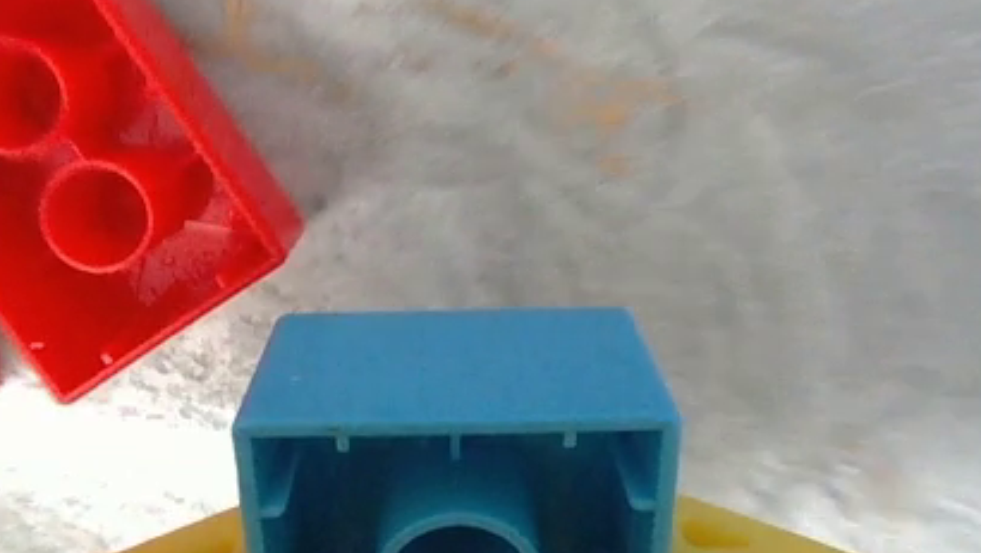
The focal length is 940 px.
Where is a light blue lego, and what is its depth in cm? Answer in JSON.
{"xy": [460, 472], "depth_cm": 7.2}
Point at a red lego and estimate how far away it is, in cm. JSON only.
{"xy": [25, 96], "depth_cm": 10.5}
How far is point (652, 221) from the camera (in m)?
0.129
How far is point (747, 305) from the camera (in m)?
0.131
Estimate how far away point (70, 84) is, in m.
0.102
